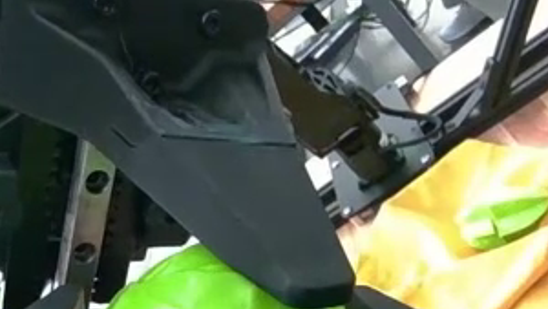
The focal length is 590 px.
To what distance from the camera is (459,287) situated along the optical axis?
0.55 meters

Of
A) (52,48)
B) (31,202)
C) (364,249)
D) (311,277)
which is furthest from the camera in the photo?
(364,249)

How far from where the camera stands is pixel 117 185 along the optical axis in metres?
0.14

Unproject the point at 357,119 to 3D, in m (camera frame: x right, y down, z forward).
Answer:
(0.089, -0.037, 0.696)

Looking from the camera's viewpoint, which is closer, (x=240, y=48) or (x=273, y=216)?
(x=273, y=216)

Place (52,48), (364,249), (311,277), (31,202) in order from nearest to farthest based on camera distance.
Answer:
(311,277), (52,48), (31,202), (364,249)

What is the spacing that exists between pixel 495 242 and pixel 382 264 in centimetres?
12.6

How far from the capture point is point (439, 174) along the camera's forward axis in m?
0.69

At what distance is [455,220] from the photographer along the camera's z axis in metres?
0.63

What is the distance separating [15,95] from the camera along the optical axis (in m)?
0.12

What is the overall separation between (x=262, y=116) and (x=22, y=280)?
0.07 m

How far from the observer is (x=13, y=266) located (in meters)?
0.14

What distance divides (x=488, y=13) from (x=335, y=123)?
5.450ft

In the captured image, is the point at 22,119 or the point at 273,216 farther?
the point at 22,119

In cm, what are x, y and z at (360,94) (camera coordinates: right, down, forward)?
(9.1, -6.4, 68.1)

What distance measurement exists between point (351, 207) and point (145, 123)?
0.65 meters

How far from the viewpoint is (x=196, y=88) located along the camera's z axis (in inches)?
5.05

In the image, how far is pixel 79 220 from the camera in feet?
0.45

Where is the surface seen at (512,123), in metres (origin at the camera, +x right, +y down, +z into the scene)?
(0.253, -0.031, 0.697)

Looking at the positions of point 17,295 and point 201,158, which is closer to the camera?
point 201,158

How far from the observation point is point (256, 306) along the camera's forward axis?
0.277 ft

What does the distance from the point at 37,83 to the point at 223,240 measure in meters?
0.05

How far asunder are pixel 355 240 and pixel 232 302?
0.65 m
